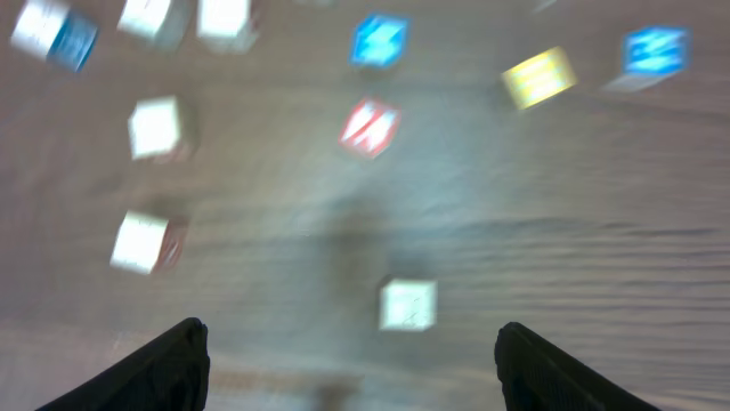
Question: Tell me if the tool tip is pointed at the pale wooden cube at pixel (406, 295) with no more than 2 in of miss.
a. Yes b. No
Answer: b

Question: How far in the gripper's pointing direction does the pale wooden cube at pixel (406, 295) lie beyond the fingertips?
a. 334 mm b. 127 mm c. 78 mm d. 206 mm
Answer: b

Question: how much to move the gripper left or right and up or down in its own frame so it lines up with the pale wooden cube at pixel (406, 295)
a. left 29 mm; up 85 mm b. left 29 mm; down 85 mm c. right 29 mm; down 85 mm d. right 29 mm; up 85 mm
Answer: c

